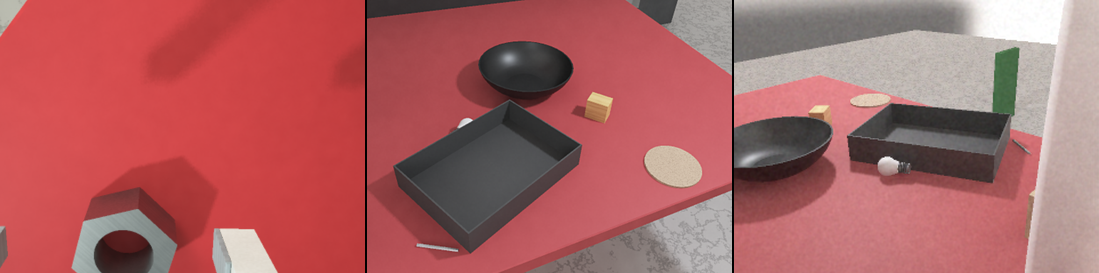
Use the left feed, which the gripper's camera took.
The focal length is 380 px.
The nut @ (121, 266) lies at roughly 16.8cm from the camera.
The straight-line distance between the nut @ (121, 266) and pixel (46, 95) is 8.1cm.
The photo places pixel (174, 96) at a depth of 15.7cm.
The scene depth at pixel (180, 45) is 15.1cm.
